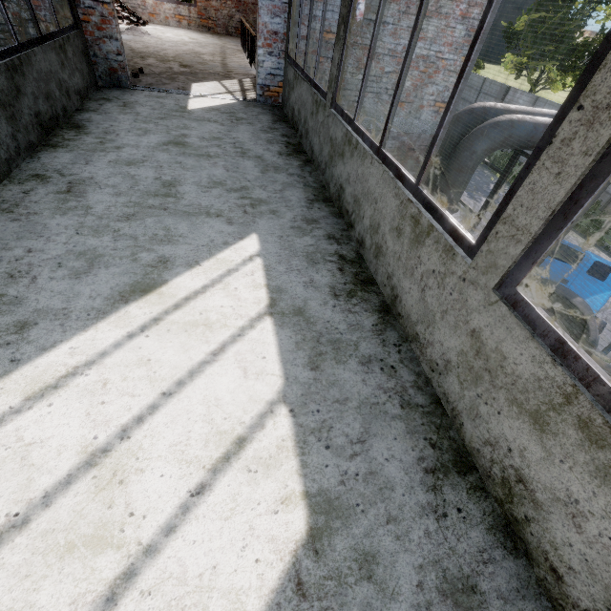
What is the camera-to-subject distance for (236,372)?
1.93m

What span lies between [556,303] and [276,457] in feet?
22.4

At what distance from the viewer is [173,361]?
193 centimetres

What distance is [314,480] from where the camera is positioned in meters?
1.56

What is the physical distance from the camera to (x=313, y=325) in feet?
7.55

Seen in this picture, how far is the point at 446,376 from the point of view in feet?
6.35

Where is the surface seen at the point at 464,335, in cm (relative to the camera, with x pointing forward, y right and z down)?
(177, 92, 17)

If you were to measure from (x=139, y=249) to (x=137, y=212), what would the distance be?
24.6 inches

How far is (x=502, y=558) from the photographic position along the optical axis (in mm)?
1445

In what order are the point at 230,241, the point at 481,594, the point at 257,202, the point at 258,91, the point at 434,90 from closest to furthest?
the point at 481,594 < the point at 230,241 < the point at 257,202 < the point at 258,91 < the point at 434,90

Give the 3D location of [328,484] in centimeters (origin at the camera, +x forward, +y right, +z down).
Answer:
(156, 12, 91)

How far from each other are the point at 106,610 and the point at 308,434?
3.44 feet

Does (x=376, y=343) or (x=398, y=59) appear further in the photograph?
(x=398, y=59)

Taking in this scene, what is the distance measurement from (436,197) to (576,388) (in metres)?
6.34

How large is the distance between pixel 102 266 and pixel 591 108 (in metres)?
2.98

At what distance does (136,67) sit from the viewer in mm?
7031

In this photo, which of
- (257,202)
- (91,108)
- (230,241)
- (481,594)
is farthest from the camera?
(91,108)

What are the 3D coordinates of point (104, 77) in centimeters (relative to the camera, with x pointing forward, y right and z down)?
(562, -370, -419)

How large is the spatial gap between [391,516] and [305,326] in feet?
4.12

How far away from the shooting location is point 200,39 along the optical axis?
445 inches

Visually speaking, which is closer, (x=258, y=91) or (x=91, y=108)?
(x=91, y=108)

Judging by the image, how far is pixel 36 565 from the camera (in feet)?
3.98
